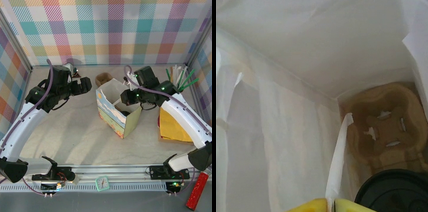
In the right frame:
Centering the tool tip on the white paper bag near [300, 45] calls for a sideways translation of 23 millimeters to the left.
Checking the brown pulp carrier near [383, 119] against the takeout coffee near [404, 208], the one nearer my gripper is the takeout coffee.
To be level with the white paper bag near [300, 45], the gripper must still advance 123 millimeters.
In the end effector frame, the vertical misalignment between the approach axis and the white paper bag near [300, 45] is 47 millimeters up.
